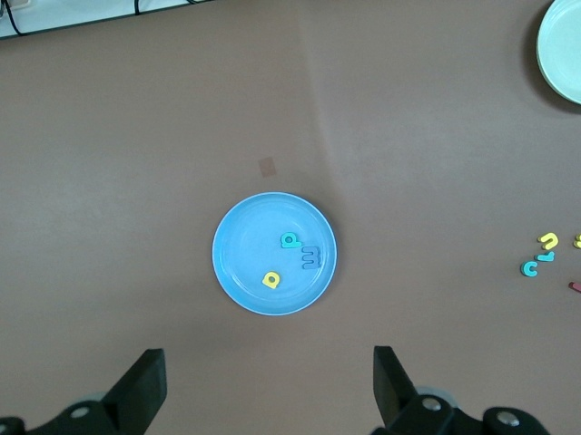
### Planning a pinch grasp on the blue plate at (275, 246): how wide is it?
20 centimetres

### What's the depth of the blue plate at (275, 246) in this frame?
58 centimetres

